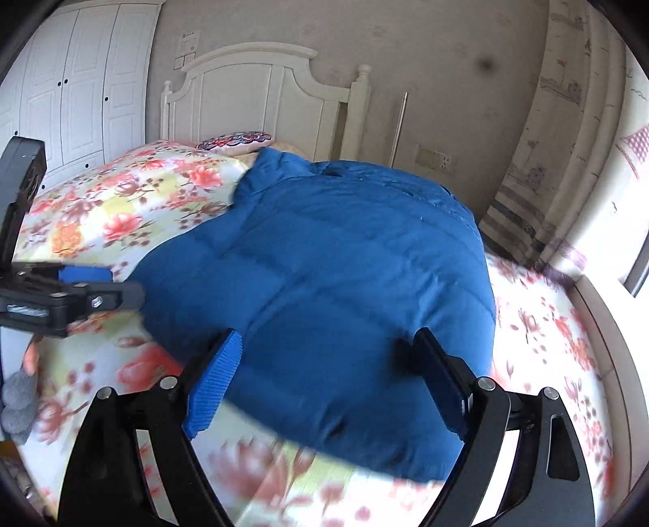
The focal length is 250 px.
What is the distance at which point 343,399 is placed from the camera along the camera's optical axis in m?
0.095

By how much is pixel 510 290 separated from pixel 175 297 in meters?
0.423

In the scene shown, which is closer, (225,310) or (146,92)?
(225,310)

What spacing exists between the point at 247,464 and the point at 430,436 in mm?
120

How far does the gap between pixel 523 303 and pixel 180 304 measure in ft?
1.393

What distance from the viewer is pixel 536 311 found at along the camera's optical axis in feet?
0.941

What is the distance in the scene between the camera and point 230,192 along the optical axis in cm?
44.1

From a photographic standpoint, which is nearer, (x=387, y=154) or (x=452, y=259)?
(x=452, y=259)

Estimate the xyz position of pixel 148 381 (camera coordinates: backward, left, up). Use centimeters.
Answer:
(-14.5, 13.8, -8.8)

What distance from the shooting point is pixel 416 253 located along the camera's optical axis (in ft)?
0.464

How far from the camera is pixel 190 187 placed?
41.9cm

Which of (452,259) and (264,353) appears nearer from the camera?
(264,353)

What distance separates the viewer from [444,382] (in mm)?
75

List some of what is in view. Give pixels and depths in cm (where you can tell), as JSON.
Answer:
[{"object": "white wardrobe doors", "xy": [81, 81]}, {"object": "headboard", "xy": [252, 85], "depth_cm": 101.3}, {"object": "grey sleeve", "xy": [18, 401]}, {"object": "patterned pillow", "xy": [235, 140], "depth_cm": 89.0}]

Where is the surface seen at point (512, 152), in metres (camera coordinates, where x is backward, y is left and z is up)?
(-0.742, -0.781, 0.483)

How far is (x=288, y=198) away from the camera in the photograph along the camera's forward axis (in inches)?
6.79

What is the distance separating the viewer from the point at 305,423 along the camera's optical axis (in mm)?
91

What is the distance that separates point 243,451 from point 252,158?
0.978m
